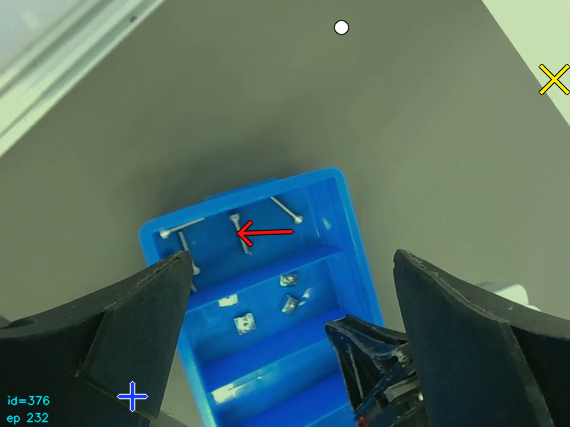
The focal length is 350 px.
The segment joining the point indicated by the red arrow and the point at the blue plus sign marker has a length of 29.6 centimeters.
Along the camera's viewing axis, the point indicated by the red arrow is 38.9 centimeters out.
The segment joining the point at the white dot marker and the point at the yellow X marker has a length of 37.4 centimeters.
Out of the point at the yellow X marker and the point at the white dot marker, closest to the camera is the point at the white dot marker.
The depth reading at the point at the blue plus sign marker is 9.5 centimeters.
